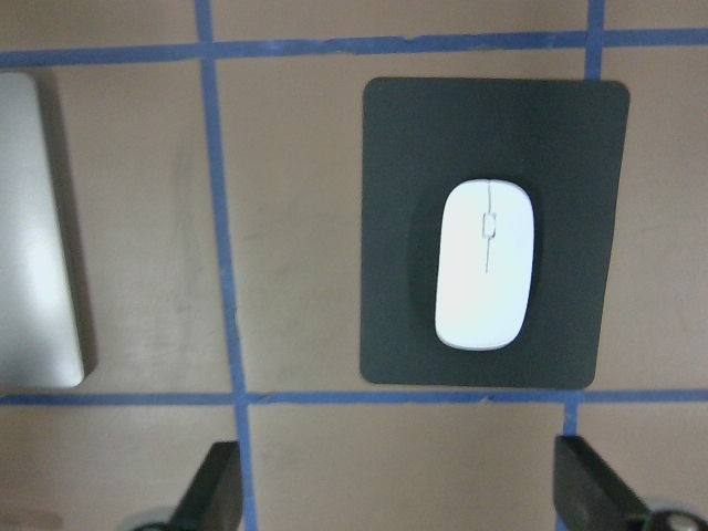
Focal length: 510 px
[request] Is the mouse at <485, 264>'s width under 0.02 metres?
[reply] Nope
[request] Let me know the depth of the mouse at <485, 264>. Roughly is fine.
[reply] 32 centimetres
